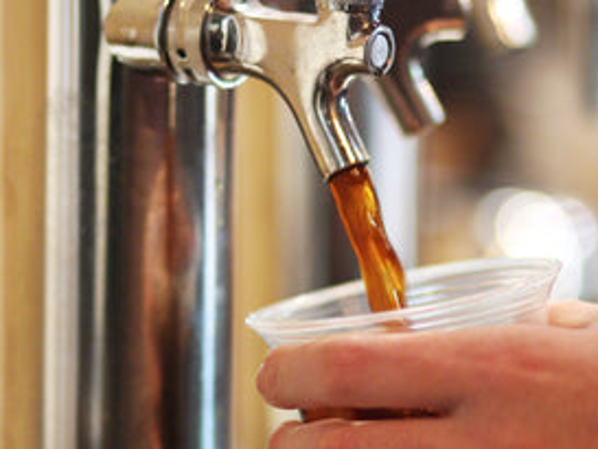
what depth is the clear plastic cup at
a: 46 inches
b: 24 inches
b
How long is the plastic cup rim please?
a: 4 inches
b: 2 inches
a
